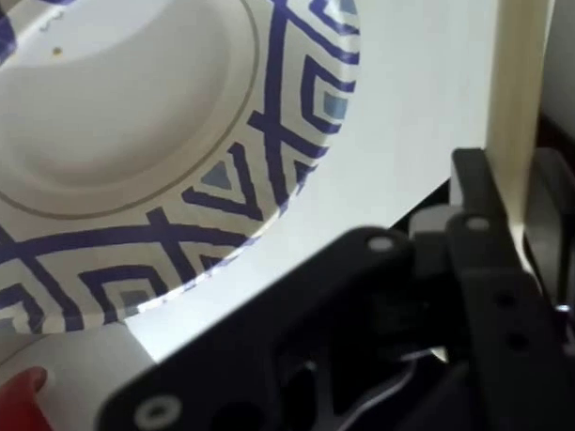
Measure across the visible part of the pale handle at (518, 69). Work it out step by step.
Physical size ~ 1.1 cm
Endpoints: (491, 67), (543, 72)
Size in the image = sqrt((543 - 491)**2 + (72 - 67)**2) = 52 px
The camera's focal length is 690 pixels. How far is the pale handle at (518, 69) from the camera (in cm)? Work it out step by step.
Distance = focal length * physical size / size in the image = 690 * 1.1 / 52 = 14.6 cm
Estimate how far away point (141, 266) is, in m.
0.253
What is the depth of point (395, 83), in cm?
34.6
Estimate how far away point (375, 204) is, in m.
0.404
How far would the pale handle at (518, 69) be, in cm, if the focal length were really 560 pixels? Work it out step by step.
Distance = focal length * physical size / size in the image = 560 * 1.1 / 52 = 11.8 cm
